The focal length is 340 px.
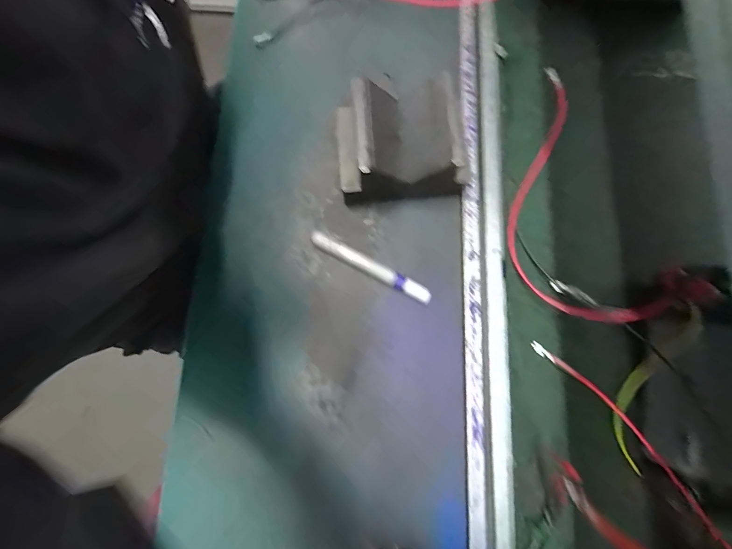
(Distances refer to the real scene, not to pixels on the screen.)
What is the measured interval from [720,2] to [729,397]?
11.81 inches

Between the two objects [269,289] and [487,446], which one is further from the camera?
[269,289]

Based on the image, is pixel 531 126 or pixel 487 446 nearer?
pixel 487 446

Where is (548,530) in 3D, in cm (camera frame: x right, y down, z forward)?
(17.1, 23.9, 32.1)

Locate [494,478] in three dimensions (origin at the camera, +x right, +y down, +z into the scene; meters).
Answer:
(0.126, 0.201, 0.338)

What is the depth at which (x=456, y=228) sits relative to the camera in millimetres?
396

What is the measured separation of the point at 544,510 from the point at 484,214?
0.993ft

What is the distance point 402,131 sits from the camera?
367mm

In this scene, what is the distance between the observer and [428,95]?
358mm

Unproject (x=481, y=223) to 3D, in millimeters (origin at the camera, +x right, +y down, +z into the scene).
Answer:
(132, -58, 392)

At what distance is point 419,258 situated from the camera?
393 mm

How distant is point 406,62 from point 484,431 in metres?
0.439

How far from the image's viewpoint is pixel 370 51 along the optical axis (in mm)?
431

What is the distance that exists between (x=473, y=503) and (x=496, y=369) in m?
0.130

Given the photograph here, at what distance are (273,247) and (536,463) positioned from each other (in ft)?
1.168

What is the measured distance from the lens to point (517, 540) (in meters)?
0.327

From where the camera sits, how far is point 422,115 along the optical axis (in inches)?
13.95

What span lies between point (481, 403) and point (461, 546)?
13.2cm

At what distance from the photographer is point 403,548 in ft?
1.061

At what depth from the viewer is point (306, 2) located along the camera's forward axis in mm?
438
